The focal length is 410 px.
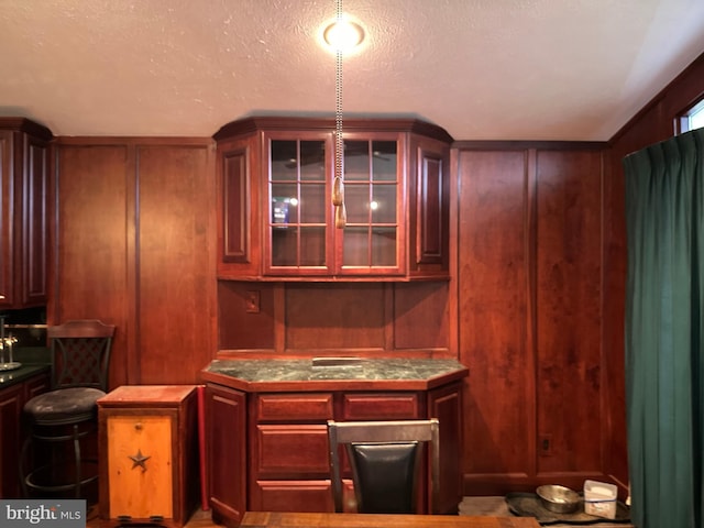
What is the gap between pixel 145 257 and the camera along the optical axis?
2.72 m

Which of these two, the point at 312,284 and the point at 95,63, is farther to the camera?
the point at 312,284

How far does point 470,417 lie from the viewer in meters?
2.74

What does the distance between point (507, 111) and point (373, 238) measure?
110 cm

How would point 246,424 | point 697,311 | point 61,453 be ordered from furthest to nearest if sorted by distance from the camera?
point 61,453, point 246,424, point 697,311

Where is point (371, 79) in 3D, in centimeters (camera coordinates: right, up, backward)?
(10, 97, -216)

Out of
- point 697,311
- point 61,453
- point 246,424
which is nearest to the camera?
point 697,311

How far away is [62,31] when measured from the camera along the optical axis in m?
1.86

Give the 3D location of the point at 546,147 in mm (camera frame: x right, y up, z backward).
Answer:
(1300, 777, -2740)

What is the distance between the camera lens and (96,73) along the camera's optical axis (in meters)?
2.12

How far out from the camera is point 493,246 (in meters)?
2.75

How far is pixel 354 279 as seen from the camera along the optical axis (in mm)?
2473

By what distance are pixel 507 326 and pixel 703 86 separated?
1609 millimetres

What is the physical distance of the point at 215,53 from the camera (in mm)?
1986

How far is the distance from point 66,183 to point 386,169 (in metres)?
2.10

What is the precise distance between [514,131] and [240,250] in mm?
1904

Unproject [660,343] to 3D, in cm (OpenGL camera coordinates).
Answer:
(142, -37, -188)

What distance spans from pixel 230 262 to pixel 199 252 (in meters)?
0.30

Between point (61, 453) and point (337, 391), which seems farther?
point (61, 453)

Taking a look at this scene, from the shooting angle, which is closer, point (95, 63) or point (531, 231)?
point (95, 63)

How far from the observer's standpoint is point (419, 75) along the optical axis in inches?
84.2

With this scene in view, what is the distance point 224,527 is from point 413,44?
277 centimetres

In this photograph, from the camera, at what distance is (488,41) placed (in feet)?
6.29
